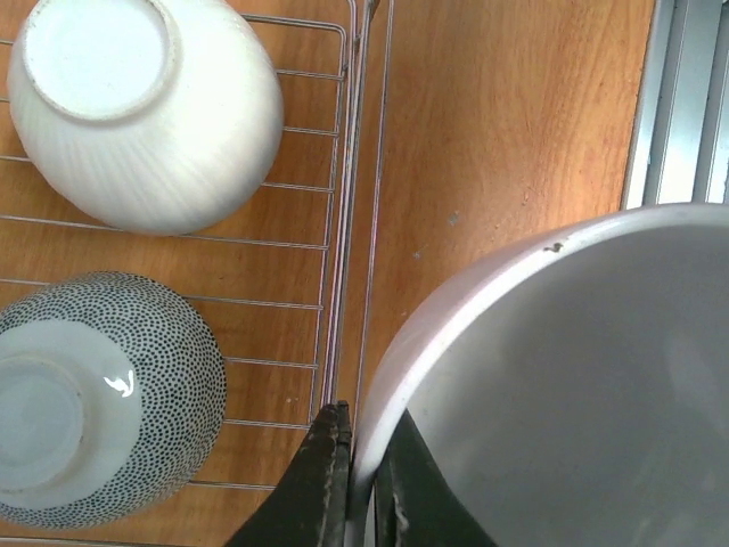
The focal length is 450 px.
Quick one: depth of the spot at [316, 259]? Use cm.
25.0
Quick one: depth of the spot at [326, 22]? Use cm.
26.0
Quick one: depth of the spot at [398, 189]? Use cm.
25.6
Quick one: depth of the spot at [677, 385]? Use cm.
11.9
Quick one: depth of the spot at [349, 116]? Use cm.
25.7
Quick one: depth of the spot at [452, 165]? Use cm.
25.8
